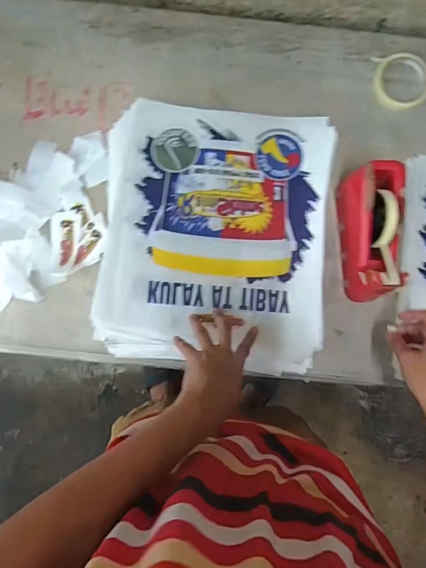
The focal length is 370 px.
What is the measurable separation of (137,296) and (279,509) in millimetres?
348

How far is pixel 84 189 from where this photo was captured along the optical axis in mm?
636

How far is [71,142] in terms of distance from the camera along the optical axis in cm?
64.3

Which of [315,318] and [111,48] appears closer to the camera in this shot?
[315,318]

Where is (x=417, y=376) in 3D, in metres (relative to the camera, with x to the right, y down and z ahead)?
(0.259, 0.117, 0.473)

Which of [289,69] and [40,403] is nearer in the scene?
[289,69]

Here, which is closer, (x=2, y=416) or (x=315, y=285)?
(x=315, y=285)

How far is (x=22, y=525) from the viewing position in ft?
1.024

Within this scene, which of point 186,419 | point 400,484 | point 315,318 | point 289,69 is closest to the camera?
point 186,419

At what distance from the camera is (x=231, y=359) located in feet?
1.682

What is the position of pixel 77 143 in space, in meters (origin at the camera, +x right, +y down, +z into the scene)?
(-0.233, -0.241, 0.642)

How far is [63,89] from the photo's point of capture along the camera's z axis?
0.655m

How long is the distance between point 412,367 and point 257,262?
0.845 ft

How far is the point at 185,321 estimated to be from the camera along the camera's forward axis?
58.1 centimetres

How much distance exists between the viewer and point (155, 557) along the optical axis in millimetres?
273

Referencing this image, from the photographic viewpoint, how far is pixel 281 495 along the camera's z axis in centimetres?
37.2

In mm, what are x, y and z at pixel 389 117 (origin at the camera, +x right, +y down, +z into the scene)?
(316, -298, 670)

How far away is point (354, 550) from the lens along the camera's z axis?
334 millimetres

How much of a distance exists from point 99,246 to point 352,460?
123.5 cm

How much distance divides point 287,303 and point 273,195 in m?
0.176

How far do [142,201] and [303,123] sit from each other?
0.292 m

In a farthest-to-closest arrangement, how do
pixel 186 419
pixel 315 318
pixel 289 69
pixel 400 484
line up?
pixel 400 484
pixel 289 69
pixel 315 318
pixel 186 419

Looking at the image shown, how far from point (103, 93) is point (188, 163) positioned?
21.4cm
